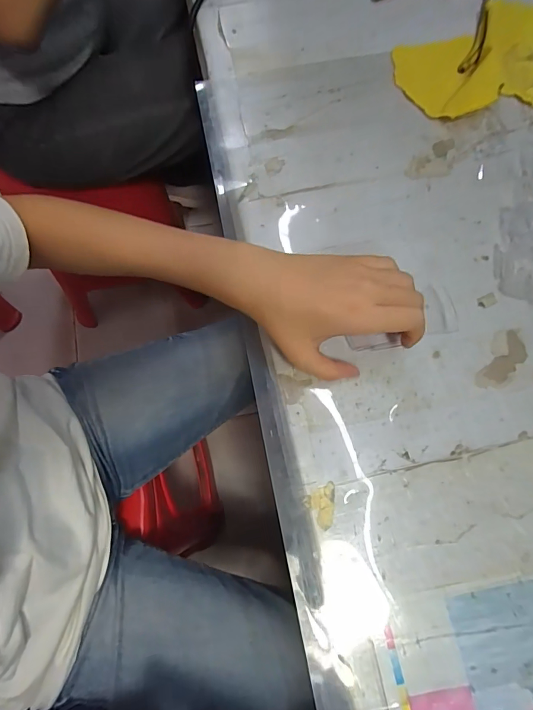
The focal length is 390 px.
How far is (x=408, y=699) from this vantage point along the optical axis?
24.5cm

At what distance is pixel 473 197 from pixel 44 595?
0.55 m

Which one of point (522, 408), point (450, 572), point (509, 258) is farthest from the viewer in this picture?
point (509, 258)

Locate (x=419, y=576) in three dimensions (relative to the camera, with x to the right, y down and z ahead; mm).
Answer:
(105, 153, 267)

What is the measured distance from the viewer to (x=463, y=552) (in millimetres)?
272

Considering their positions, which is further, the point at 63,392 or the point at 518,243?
the point at 63,392

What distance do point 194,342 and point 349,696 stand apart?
0.40 meters

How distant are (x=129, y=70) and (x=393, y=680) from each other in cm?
72.0

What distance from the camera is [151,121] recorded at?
0.56 m

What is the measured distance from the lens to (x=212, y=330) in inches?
21.97

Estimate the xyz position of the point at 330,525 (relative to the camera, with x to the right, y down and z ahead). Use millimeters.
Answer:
(45, 122, 276)

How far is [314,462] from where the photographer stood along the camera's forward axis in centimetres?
28.8

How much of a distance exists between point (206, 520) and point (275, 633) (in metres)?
0.41

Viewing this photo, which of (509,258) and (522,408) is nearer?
(522,408)

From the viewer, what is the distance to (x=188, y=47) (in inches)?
20.71

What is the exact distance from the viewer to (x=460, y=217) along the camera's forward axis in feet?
1.16

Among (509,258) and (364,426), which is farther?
(509,258)

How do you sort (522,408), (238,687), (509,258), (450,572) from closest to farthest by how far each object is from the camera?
(450,572), (522,408), (509,258), (238,687)

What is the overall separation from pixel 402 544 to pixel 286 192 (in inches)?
11.91

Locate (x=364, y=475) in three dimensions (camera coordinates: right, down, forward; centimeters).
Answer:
(7.1, 8.8, 28.4)

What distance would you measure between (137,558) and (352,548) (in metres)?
0.31

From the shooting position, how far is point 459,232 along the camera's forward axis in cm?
34.8

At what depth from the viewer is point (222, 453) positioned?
39.88 inches
